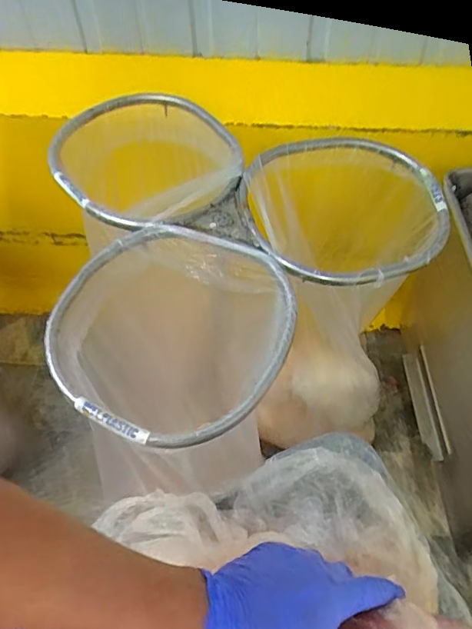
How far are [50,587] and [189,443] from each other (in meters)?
0.301

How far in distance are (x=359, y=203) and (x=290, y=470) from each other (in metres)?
0.561

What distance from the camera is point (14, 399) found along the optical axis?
57.34 inches

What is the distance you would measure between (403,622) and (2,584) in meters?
0.278

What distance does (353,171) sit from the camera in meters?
0.892

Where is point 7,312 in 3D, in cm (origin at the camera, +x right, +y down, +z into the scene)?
(-77.5, -0.7, 170.8)

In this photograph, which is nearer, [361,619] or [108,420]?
[361,619]

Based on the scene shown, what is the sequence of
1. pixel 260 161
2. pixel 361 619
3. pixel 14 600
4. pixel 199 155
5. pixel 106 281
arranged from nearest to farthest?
pixel 14 600, pixel 361 619, pixel 106 281, pixel 260 161, pixel 199 155

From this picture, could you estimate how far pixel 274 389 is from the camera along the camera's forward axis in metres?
1.192

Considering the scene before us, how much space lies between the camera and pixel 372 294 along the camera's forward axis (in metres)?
0.939

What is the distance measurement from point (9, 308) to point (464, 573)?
1.528 meters

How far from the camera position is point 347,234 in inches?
39.64

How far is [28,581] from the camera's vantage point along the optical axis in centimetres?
28.3

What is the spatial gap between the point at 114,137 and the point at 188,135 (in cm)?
13.7

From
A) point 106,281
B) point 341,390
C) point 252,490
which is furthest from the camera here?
point 341,390

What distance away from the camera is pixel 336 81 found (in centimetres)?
111.2

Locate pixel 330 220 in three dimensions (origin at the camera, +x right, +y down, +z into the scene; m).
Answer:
(0.182, -0.180, 0.965)

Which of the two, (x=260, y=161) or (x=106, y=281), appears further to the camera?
(x=260, y=161)

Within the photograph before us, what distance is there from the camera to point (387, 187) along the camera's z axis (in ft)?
2.946

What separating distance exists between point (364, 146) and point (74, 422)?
107.4cm

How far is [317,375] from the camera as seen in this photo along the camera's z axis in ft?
3.654

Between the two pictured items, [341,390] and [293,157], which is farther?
[341,390]

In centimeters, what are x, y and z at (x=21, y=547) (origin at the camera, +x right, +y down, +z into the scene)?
(-12.3, 13.3, 28.9)
